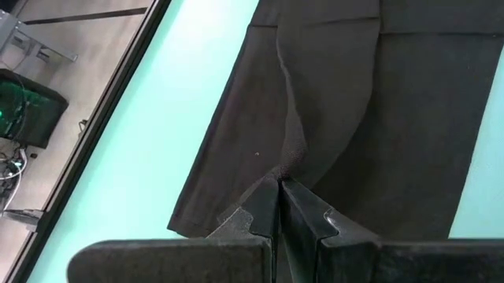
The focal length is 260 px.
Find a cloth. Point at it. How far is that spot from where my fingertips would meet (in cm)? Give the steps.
Where the fingertips would meet: at (278, 188), depth ≈ 11.0 cm
Cloth: at (403, 62), depth ≈ 20.1 cm
Ahead = object depth - fingertip depth = 20.1 - 11.0 = 9.1 cm
Right of the fingertips ≈ 10.8 cm
Down from the fingertips ≈ -8.3 cm
Total distance = sqrt(ahead^2 + right^2 + down^2) = sqrt(9.1^2 + 10.8^2 + (-8.3)^2) = 16.4 cm
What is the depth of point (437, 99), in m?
0.182
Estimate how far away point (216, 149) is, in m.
0.254
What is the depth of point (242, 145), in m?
0.244
